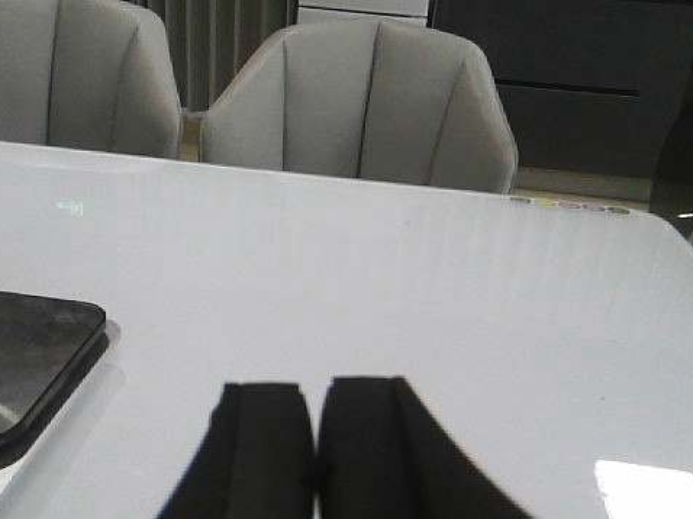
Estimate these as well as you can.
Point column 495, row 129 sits 41.5 in from the camera.
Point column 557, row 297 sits 25.3 in from the camera.
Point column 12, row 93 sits 46.2 in from the camera.
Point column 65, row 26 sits 46.1 in from the camera.
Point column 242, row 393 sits 4.5 in from the camera.
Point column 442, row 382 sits 19.6 in from the camera.
